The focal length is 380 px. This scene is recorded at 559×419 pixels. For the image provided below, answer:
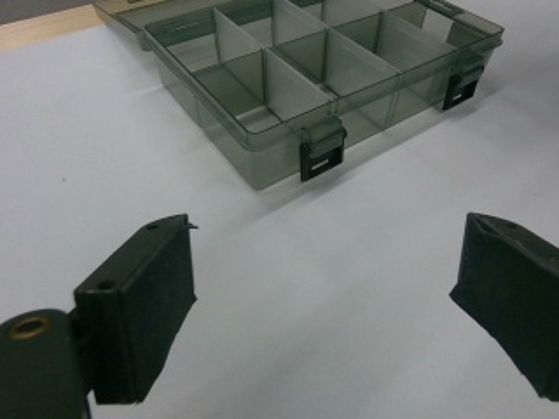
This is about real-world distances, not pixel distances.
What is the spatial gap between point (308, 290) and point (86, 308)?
11.8 centimetres

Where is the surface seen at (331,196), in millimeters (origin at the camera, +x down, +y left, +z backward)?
(-7, -29, -208)

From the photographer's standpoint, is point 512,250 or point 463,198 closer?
point 512,250

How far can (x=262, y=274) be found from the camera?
177mm

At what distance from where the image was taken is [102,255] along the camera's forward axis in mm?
184

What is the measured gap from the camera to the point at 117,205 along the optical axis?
0.204 meters

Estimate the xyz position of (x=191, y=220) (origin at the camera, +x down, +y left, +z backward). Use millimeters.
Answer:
(6, 45, -197)

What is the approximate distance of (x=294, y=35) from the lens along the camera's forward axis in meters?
0.271

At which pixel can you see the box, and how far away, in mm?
[276, 86], 228 mm

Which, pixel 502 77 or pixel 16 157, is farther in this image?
pixel 502 77

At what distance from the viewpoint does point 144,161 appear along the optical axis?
224mm

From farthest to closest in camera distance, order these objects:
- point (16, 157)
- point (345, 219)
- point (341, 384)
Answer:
point (16, 157) → point (345, 219) → point (341, 384)

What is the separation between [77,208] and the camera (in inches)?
7.96

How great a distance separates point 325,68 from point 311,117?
0.289ft

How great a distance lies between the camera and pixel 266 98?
244mm

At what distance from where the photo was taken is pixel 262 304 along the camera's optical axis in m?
0.168

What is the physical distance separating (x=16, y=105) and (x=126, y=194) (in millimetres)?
119

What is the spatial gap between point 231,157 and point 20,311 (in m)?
0.121
